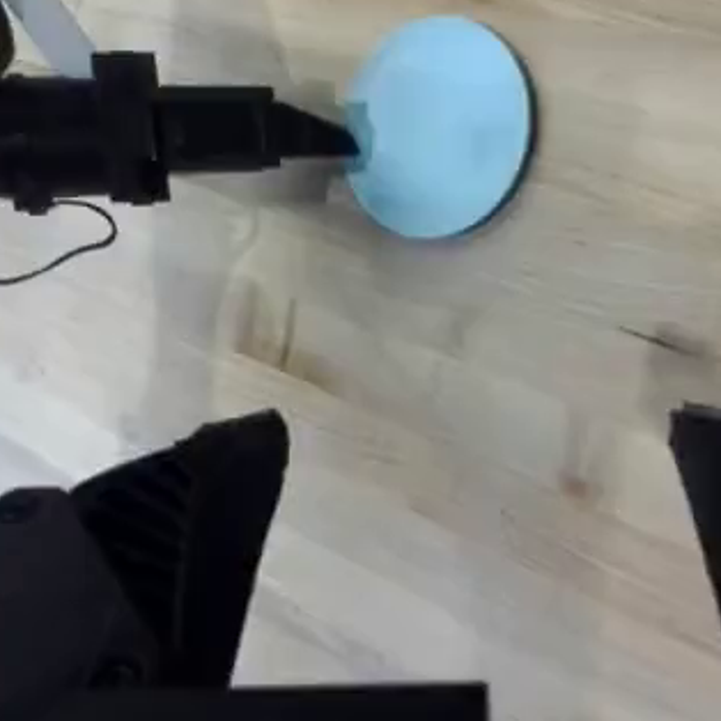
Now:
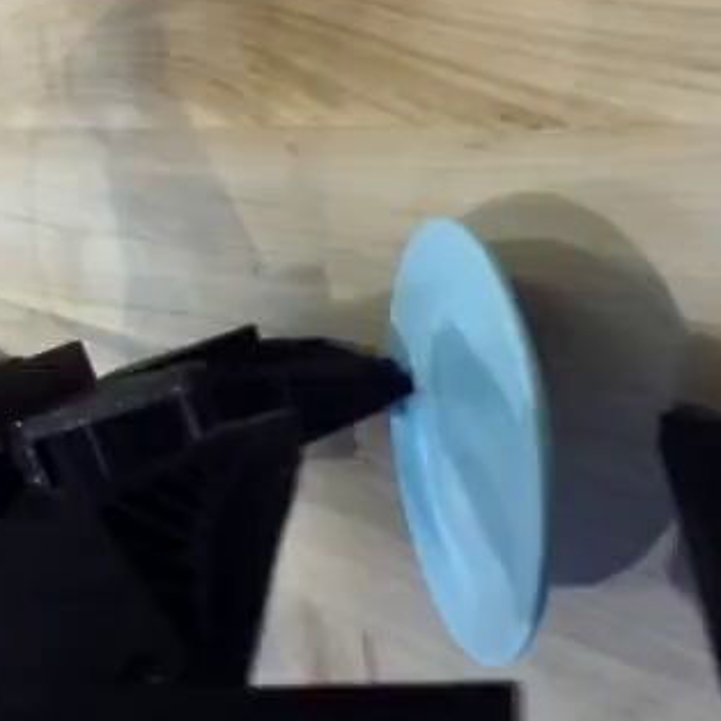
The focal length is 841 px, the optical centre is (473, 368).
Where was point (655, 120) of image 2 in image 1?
[540, 10]
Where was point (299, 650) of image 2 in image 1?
[233, 319]
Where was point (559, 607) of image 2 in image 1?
[431, 264]
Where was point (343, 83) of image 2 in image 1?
out of view
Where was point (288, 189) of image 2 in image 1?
[318, 12]
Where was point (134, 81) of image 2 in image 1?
out of view
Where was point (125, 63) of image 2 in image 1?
out of view
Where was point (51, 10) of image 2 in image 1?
out of view
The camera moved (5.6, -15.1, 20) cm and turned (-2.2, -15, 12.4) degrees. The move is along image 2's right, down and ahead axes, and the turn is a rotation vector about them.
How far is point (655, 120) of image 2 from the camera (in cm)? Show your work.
Match in image 1: (540, 10)
Lens distortion: small
With the camera's turn undone = (540, 10) rotated by (2.2, 15, -12.4) degrees = (683, -77)
Disparity in y = -77 - 120 = -197 px
Pixels from centre = -77 - 368 = -445 px
Depth = (focal length · move down - pixels from centre · move ahead) / disparity = (841 · (-15.1) - (-445) · 20) / (-197) = (-12699.1 - (-8900)) / (-197) = -3799.1 / (-197) = 19.3 cm
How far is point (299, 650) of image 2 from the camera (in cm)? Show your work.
Match in image 1: (233, 319)
Lens distortion: small
With the camera's turn undone = (233, 319) rotated by (2.2, 15, -12.4) degrees = (449, 317)
Disparity in y = 317 - 650 = -333 px
Pixels from centre = 317 - 368 = -51 px
Depth = (focal length · move down - pixels from centre · move ahead) / disparity = (841 · (-15.1) - (-51) · 20) / (-333) = (-12699.1 - (-1020)) / (-333) = -11679.1 / (-333) = 35.1 cm
